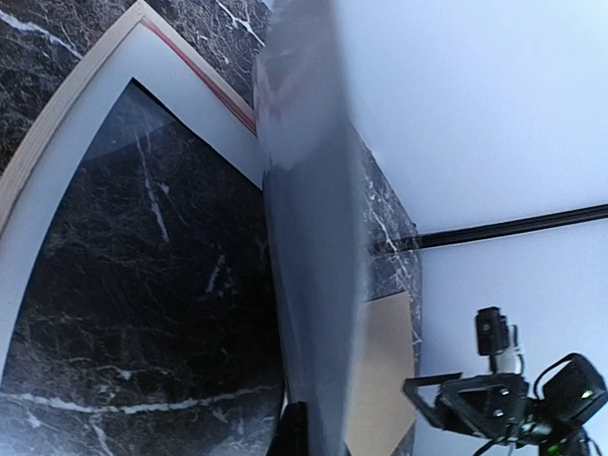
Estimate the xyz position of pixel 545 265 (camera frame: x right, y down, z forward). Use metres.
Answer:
(0.657, 0.100, 0.778)

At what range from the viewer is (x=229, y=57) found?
1.112 ft

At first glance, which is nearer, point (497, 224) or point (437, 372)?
point (437, 372)

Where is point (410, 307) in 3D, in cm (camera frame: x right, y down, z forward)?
(24.3, 18.1, 74.7)

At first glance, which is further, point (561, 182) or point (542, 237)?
point (542, 237)

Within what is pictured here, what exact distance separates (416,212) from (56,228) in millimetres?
851

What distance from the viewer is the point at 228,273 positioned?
0.293 m

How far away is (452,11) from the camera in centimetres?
41.7

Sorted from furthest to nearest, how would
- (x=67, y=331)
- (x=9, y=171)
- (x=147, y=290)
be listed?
(x=147, y=290) → (x=67, y=331) → (x=9, y=171)

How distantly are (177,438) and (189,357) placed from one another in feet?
0.214

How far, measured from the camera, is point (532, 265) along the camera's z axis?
799 mm

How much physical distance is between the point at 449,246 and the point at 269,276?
783 millimetres

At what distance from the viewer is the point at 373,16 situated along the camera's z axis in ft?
1.480

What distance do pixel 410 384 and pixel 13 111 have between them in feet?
1.357

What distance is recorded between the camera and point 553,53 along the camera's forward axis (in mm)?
426

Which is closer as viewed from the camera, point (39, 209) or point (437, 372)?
point (39, 209)

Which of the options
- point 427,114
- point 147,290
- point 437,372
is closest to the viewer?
point 147,290

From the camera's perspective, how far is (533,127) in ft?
1.879

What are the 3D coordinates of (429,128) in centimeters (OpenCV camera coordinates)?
(24.9, -19.8, 63.4)

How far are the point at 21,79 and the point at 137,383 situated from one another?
21.5cm

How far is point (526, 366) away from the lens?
2.254 ft

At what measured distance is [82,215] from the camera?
188 mm

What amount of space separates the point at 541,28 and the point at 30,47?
0.640 meters
